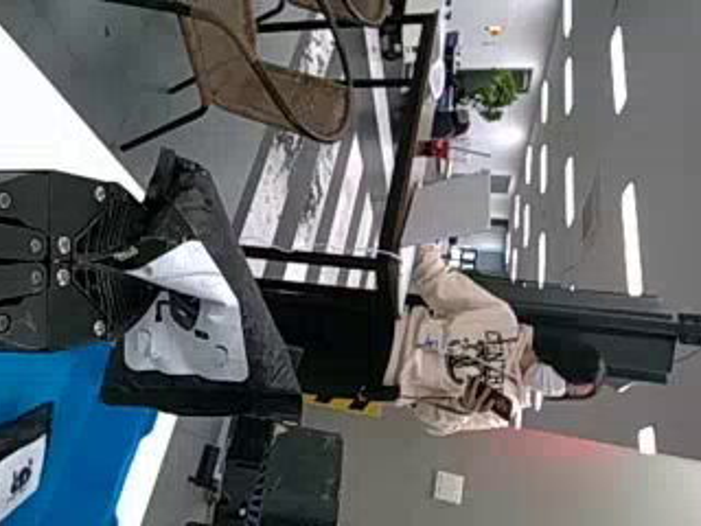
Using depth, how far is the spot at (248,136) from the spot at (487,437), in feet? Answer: approximately 6.5 feet
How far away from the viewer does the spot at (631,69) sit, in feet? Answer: approximately 17.6 feet
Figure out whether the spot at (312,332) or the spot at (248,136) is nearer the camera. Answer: the spot at (312,332)
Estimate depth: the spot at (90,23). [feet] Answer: approximately 4.5 feet
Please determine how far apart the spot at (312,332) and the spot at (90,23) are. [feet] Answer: approximately 4.1 feet
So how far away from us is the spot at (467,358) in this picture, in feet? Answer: approximately 5.3 feet
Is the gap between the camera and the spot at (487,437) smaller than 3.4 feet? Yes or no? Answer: no
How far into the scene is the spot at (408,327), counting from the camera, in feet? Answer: approximately 5.5 feet
